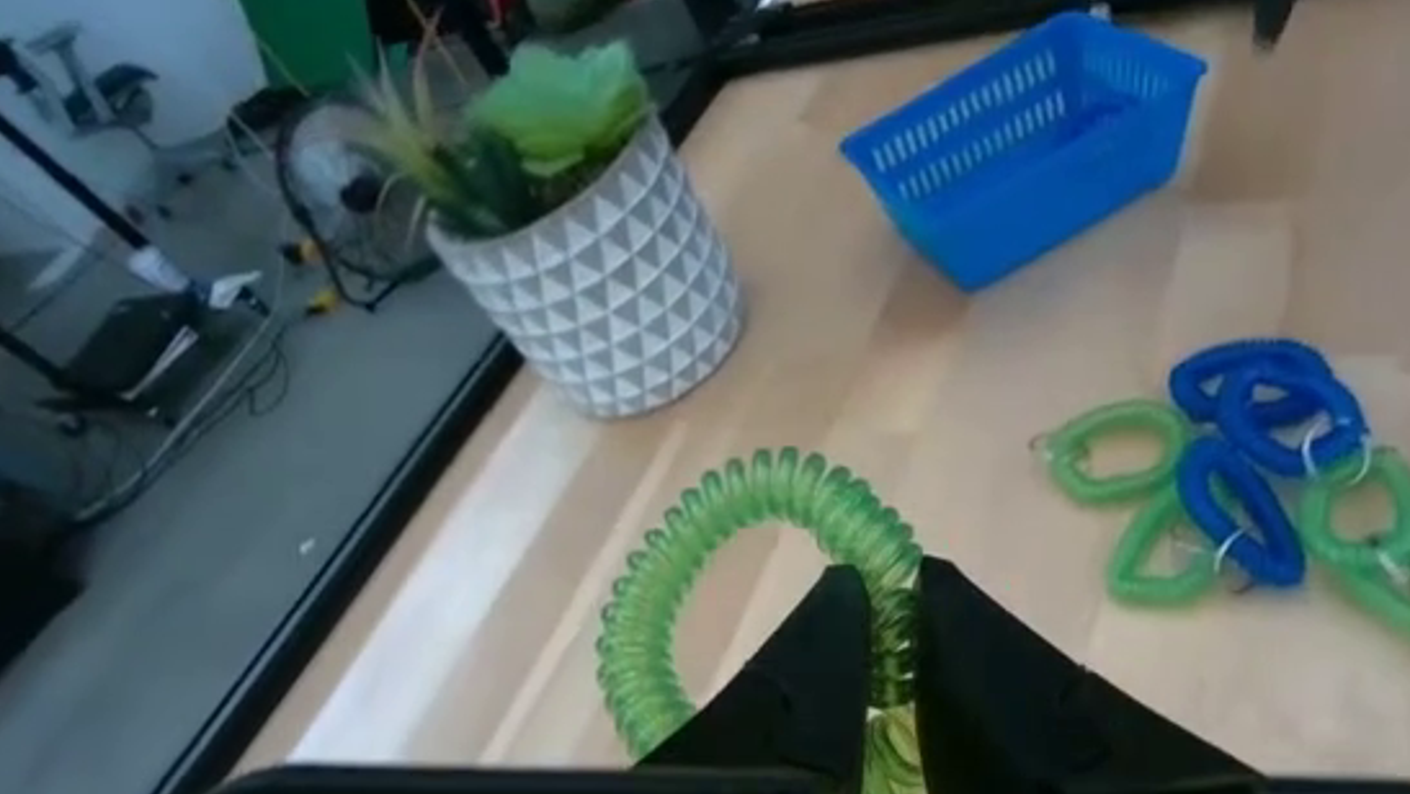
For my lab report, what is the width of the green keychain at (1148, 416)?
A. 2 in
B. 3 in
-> A. 2 in
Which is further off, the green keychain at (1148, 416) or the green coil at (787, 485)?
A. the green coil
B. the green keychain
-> B. the green keychain
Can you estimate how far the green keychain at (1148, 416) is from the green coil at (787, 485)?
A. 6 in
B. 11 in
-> B. 11 in
